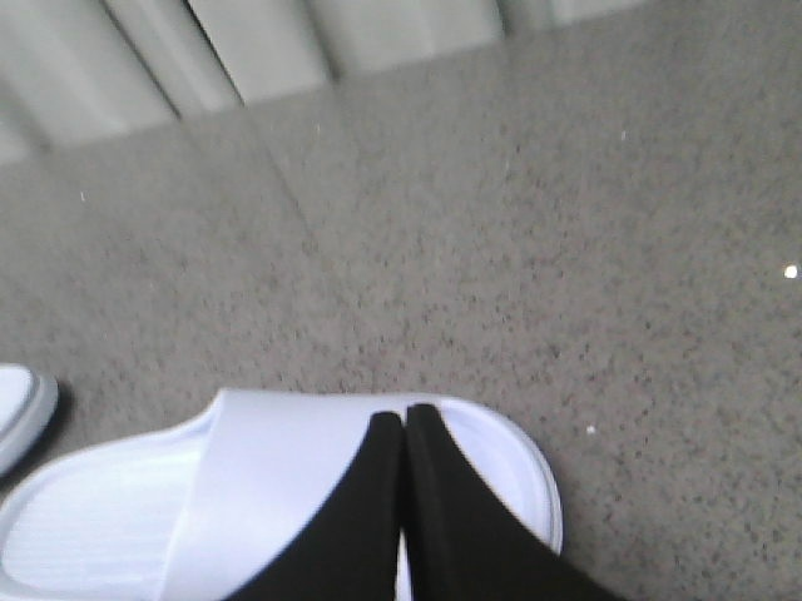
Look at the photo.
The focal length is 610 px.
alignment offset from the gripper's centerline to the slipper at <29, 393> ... left: 7.3in, down: 3.4in
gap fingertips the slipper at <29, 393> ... 10.6in
